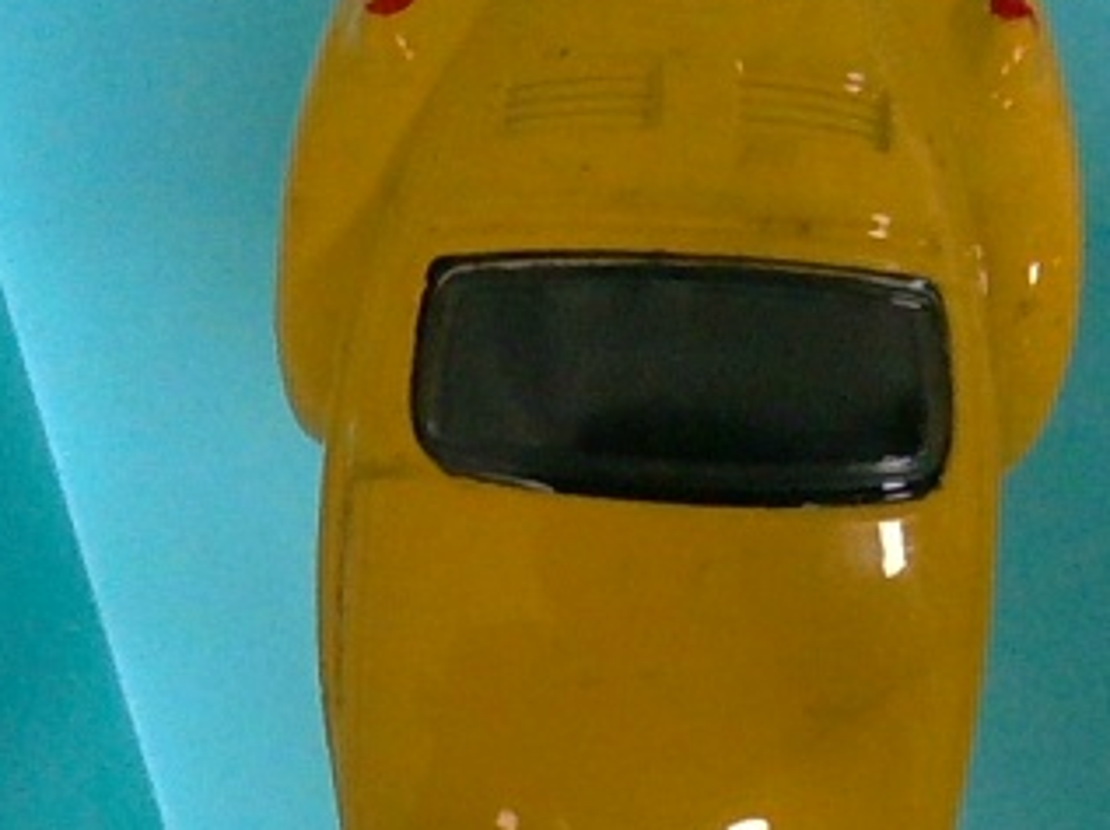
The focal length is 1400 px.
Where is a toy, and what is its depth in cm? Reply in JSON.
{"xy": [681, 264], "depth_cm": 6.9}
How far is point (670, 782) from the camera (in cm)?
7.2
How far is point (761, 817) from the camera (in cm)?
7.3
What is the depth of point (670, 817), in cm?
7.3
